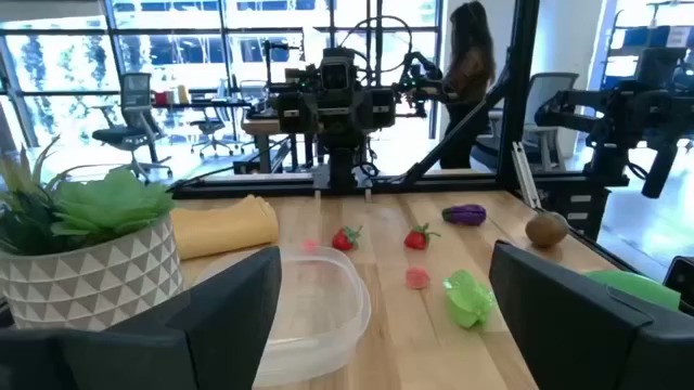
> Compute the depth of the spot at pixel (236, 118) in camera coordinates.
134.0 inches
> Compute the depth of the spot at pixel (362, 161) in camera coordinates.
30.5 inches
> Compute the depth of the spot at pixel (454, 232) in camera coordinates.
22.7 inches
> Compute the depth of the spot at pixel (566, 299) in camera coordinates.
2.8 inches
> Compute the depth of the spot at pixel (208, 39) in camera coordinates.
131.4 inches
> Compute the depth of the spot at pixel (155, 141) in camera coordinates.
131.4 inches
